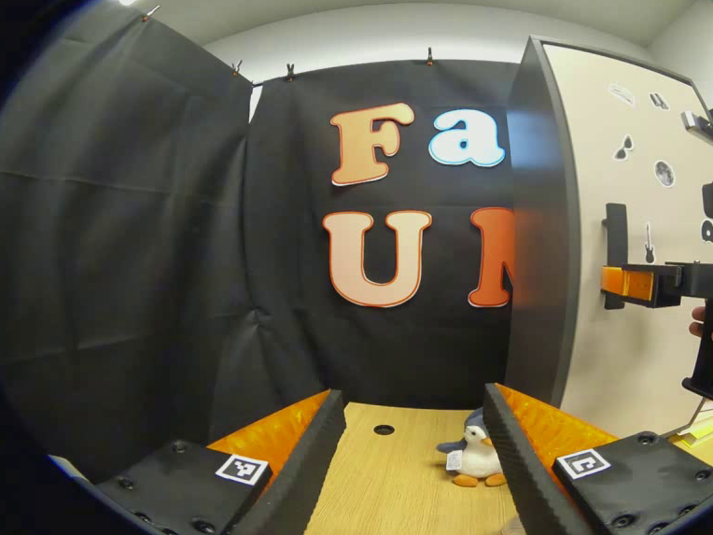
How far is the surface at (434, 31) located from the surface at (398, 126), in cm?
58.0 centimeters

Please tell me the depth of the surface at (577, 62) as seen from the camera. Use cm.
26.4 centimeters

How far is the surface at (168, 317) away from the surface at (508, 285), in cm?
88.6 centimeters

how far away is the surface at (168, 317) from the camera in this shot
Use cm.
63.0 centimeters

